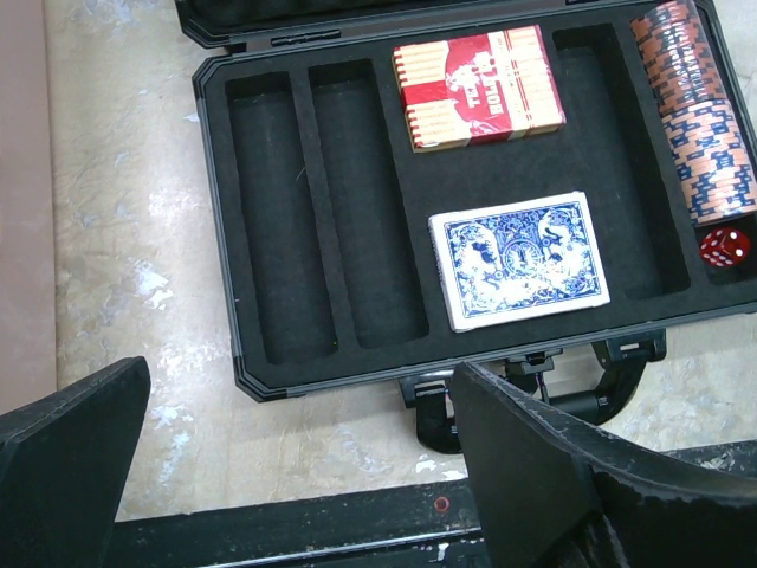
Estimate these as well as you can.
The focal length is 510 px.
Input: How far left/right must the TCP travel to sit in line with the red die, in inches?
Output: Around 9.8 in right.
Input: remaining fingertip advance to the case seen at (330, 195), in inches?
Output: About 6.8 in along the axis.
Input: In this wrist-cam shot, is the case seen at (330, 195) on the left or the right side of the fingers?
Output: I'd say right.
Input: The red die — how far ahead of the fingertips along the approach axis, in inches?
Output: The red die is 5.6 in ahead.
